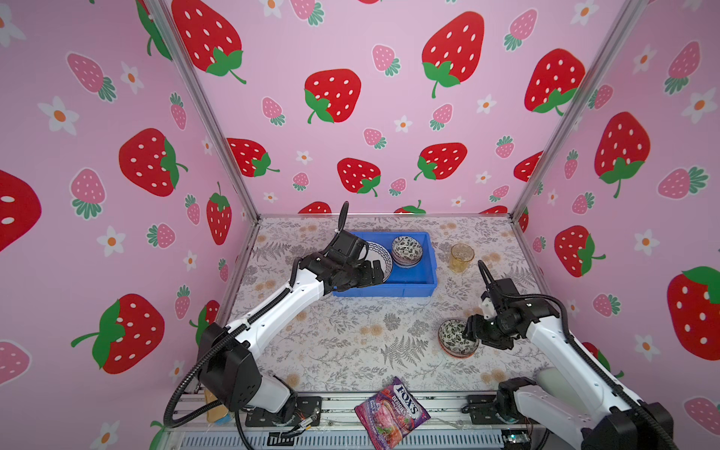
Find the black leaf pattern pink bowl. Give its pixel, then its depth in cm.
(407, 251), 105.3 cm
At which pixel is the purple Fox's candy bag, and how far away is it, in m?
(393, 411), 0.731 m
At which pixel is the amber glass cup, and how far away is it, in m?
(460, 253), 1.057 m
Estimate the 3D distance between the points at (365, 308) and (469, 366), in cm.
37.4
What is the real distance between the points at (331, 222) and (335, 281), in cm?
67.6
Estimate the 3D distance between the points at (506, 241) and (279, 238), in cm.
95.7
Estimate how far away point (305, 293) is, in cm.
51.8
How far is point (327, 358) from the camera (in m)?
0.85
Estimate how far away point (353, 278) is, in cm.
68.0
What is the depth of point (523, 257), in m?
1.10
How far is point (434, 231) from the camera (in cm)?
119.1
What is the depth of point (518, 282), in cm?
102.4
